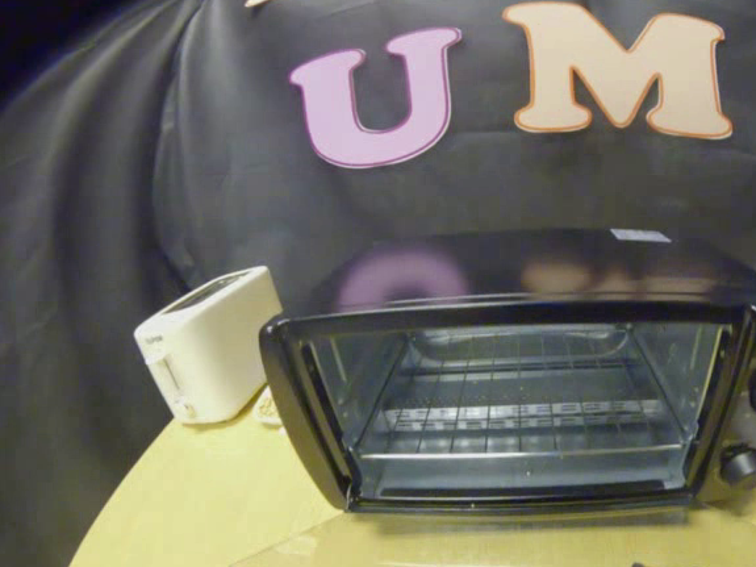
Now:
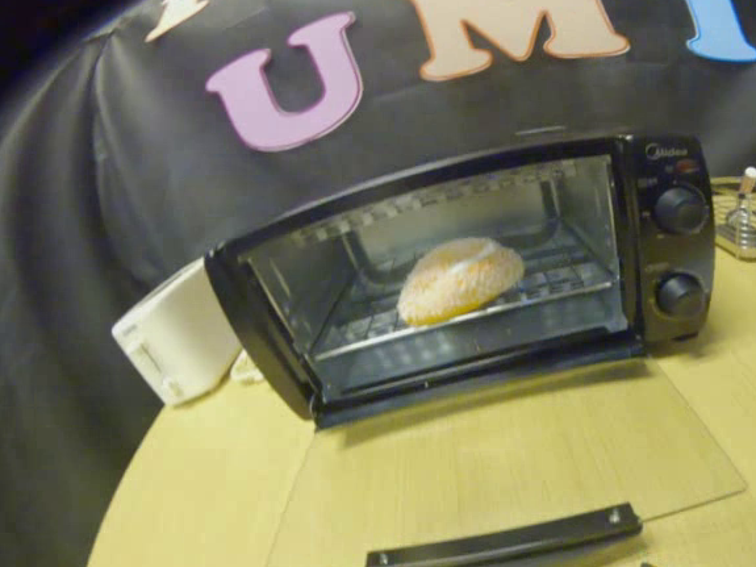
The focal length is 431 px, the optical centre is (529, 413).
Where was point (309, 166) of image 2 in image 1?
[376, 195]
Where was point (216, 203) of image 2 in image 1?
[271, 208]
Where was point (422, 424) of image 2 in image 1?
[457, 541]
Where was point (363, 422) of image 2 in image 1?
[397, 517]
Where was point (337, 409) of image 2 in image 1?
[372, 502]
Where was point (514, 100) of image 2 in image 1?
[602, 169]
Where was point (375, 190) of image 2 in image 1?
[479, 312]
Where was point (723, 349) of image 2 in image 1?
out of view
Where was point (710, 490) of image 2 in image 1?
out of view
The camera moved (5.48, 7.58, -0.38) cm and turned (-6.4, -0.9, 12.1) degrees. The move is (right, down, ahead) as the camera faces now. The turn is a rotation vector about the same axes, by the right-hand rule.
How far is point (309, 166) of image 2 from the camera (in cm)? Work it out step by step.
In image 1: (376, 195)
Lens distortion: too large to triangulate
Estimated depth ≈ 54.7 cm
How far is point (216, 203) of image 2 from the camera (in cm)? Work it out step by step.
In image 1: (271, 208)
Lens distortion: too large to triangulate
Estimated depth ≈ 54.4 cm
